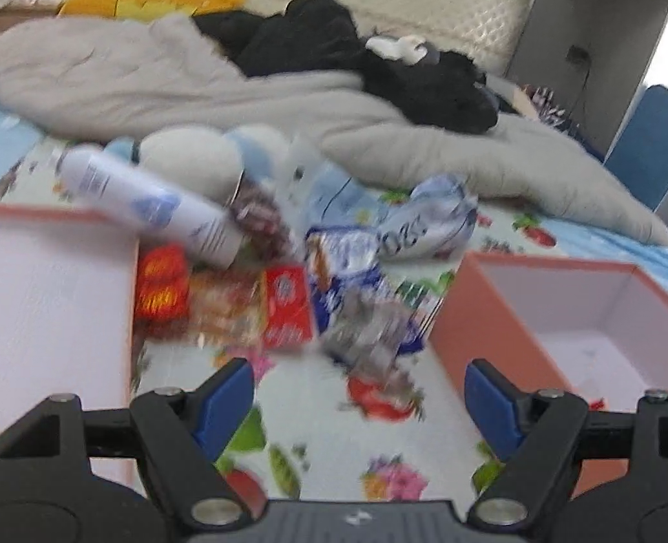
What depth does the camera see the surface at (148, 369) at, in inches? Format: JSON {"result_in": 15.7}
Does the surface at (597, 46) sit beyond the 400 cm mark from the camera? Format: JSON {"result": false}
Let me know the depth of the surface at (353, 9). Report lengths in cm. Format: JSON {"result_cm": 179.2}
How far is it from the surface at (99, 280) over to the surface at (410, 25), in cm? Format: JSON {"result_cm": 183.1}
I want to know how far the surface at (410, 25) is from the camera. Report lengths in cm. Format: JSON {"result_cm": 184.9}
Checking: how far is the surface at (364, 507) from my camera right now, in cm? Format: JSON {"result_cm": 6.2}
